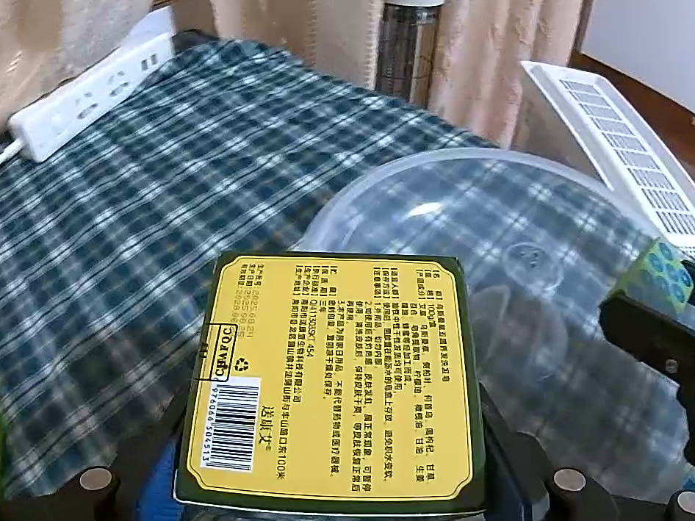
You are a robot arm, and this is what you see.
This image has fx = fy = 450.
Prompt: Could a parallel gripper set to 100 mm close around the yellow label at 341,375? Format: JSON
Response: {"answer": true}

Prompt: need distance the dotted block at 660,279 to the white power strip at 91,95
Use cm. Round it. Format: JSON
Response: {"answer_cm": 44}

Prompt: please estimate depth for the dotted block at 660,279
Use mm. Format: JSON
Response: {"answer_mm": 153}

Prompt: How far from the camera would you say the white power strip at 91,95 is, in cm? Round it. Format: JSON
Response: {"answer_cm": 35}

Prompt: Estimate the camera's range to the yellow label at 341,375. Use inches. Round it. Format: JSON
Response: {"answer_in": 4}

